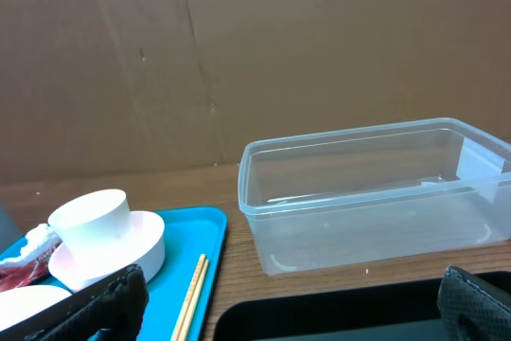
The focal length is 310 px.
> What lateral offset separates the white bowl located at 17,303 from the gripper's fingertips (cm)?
left by 29.2 cm
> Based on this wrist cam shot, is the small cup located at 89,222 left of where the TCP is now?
yes
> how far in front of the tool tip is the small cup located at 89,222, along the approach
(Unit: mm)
about 192 mm
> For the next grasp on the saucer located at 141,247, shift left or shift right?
left
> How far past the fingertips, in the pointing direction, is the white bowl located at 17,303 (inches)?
about 6.3 in
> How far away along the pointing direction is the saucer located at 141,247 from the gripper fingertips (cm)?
about 21.3 cm
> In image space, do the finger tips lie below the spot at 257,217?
yes
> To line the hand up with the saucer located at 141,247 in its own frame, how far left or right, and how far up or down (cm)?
left by 17.7 cm, then down by 16.0 cm
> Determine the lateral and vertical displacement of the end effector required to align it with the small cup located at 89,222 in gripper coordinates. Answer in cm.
left by 21.1 cm, then down by 11.0 cm
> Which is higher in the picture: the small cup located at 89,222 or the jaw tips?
the small cup located at 89,222
